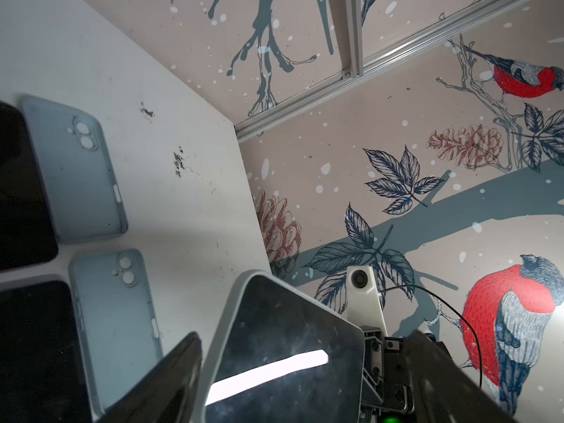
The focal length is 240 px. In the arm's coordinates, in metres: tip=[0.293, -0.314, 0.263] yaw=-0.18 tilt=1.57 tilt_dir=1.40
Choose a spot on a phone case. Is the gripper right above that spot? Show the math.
Phone case: pixel (66, 133)
Where the gripper would land: (213, 370)
Error right in the picture: about -0.148 m
Error up in the picture: about 0.218 m
Picture right, in the arm's axes = (cos(yaw), sin(yaw)) = (cos(-0.18), sin(-0.18)) = (0.984, -0.179)
Picture up, in the arm's axes = (-sin(yaw), cos(yaw)) = (0.179, 0.984)
Move = error right * picture right + error up * picture up = -0.148 * (0.984, -0.179) + 0.218 * (0.179, 0.984) = (-0.107, 0.241) m
Target = tip + move = (0.293, -0.314) + (-0.107, 0.241) = (0.186, -0.073) m
Distance to move = sqrt((-0.107)^2 + 0.241^2) = 0.264 m
Lined up (within 0.02 m)? 0.264 >= 0.02, so no
